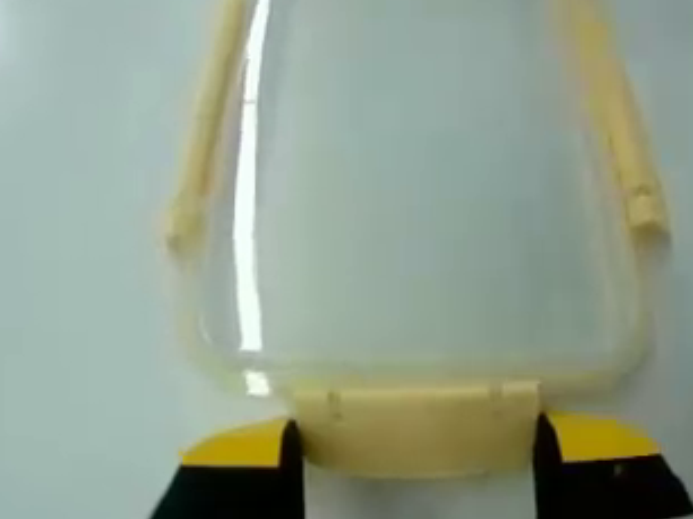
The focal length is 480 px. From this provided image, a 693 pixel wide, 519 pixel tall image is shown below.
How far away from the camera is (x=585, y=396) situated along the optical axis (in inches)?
4.66

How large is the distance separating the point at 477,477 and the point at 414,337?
4.3 cm

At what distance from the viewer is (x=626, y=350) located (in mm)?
119

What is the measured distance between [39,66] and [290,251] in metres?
0.189

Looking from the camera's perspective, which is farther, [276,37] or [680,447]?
[276,37]

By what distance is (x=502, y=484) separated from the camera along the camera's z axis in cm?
11.3

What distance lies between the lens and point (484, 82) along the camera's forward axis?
156 mm

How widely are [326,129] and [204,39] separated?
8.0 cm

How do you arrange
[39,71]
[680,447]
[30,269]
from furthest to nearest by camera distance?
[39,71]
[30,269]
[680,447]

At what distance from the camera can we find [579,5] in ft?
0.533

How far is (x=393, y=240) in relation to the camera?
0.468 ft

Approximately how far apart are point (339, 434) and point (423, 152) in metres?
0.091

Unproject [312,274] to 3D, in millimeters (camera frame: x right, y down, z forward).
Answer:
(-10, 4, 143)

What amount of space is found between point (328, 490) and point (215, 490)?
0.047 m

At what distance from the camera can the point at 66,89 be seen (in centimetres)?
19.2

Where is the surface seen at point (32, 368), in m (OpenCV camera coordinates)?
(-0.119, 0.044, 0.148)

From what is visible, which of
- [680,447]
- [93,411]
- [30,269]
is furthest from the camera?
[30,269]

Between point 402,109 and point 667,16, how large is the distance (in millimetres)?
132

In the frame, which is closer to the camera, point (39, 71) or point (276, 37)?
point (276, 37)

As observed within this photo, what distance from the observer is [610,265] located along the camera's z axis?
0.128 m

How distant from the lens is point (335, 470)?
11.7cm

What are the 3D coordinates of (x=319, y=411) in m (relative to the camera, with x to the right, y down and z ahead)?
(-0.007, 0.038, 0.116)

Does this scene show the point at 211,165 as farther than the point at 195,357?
Yes
